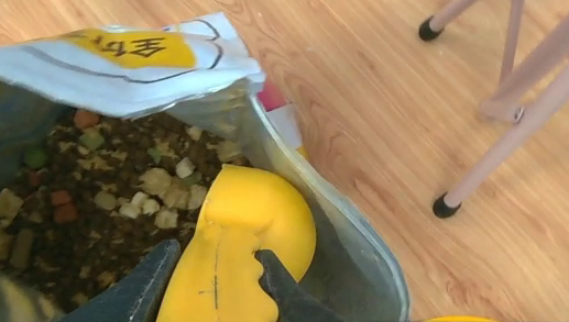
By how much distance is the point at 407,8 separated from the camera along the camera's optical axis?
1.616 feet

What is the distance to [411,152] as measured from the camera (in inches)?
18.05

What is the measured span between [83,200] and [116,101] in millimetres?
201

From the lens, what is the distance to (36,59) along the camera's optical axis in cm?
16.5

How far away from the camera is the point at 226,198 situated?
172 millimetres

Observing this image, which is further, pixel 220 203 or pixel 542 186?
pixel 542 186

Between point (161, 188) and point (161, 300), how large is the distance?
251 millimetres

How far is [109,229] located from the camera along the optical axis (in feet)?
1.094

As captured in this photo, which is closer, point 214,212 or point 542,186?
point 214,212

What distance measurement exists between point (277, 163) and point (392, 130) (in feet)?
0.959

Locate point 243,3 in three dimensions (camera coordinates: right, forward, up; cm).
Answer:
(-4.4, 50.2, 16.3)

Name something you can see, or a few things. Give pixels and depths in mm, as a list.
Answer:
- pet food (106, 217): 334 mm

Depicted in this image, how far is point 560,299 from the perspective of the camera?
42.3 cm

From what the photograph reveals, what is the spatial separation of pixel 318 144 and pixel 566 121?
0.735 ft

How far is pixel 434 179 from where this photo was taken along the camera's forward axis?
17.79 inches

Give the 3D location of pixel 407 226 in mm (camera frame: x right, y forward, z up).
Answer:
(112, 442, -61)

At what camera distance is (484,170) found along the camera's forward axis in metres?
0.360

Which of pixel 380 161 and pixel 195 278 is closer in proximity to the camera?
pixel 195 278
